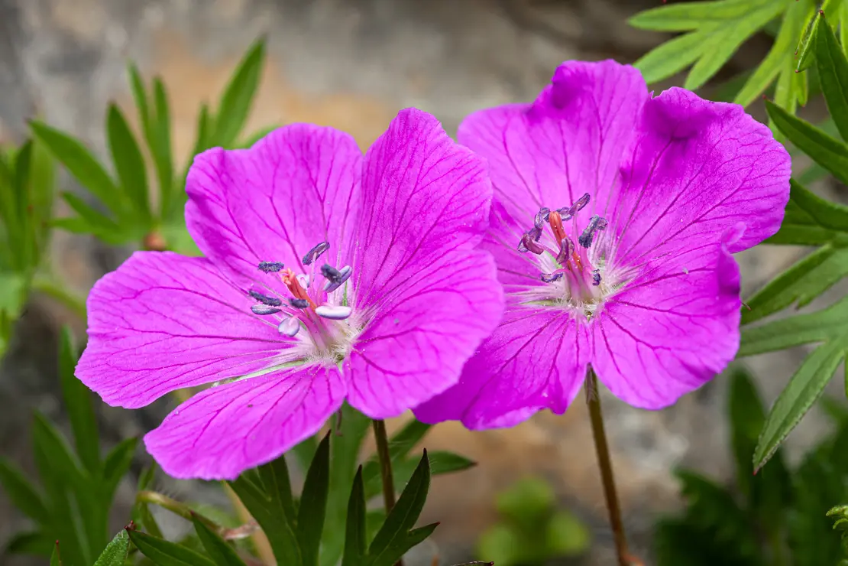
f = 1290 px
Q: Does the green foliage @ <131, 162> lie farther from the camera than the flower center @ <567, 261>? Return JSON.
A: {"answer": true}
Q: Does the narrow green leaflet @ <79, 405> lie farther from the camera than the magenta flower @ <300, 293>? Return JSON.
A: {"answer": true}
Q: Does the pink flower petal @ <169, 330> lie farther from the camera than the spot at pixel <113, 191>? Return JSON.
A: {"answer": false}
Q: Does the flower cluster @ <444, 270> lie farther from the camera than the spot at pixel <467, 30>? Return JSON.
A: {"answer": false}
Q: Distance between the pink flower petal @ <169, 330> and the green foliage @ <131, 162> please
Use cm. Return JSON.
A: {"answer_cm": 5.2}
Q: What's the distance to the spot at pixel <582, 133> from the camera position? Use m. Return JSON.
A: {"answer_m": 0.117}
